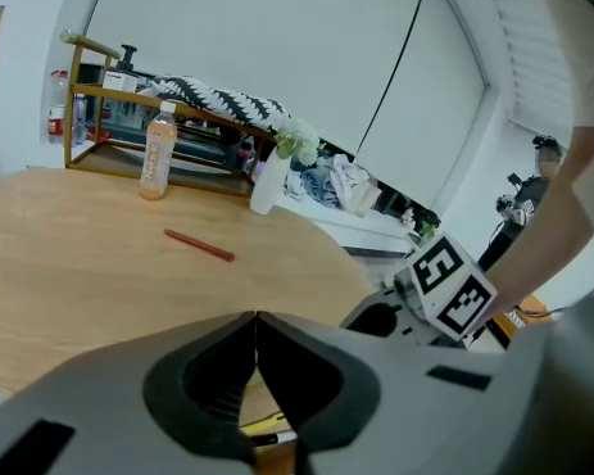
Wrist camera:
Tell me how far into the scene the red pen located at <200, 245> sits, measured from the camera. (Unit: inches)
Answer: 13.1 inches
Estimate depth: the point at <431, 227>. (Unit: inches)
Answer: 58.3 inches
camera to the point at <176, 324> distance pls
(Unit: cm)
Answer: 20.4 centimetres
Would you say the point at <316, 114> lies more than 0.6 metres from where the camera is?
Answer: yes
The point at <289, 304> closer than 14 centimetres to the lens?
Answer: no
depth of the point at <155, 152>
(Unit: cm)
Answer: 30.6 centimetres
